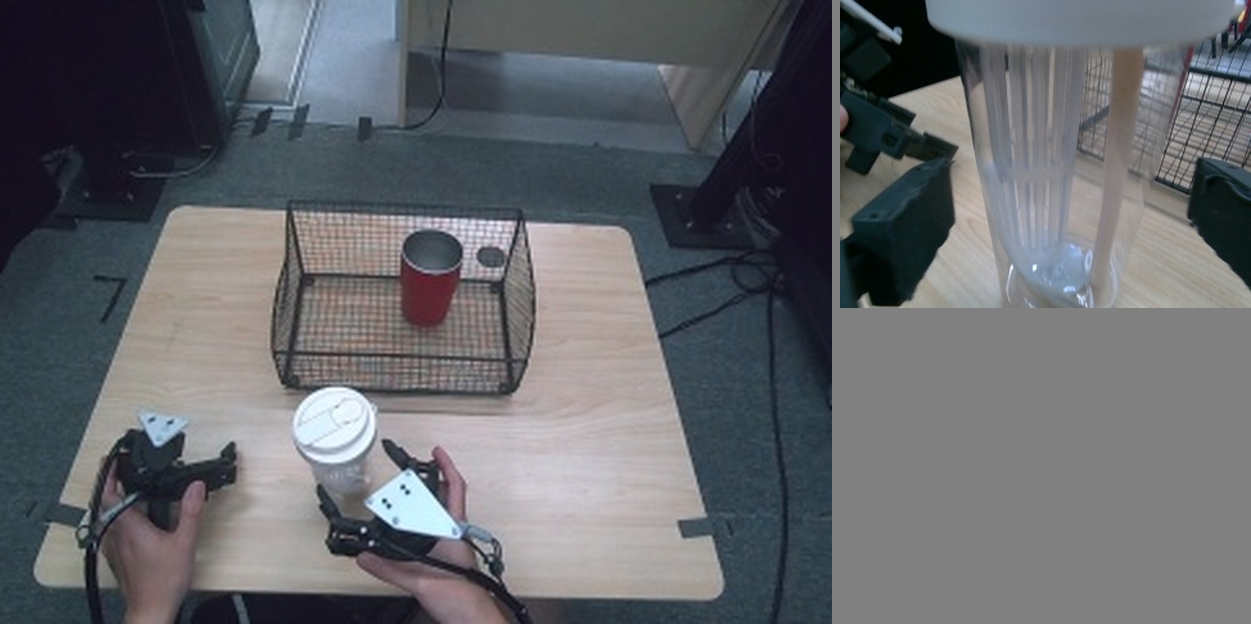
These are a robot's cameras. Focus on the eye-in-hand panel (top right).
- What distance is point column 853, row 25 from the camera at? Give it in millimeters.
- ~187 mm
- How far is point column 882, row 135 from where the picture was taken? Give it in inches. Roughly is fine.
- ~8 in
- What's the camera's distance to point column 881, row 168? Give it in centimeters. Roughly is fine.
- ~26 cm
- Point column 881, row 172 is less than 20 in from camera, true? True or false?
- True
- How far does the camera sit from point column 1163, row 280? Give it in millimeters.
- ~169 mm
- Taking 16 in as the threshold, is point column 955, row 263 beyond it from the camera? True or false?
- False
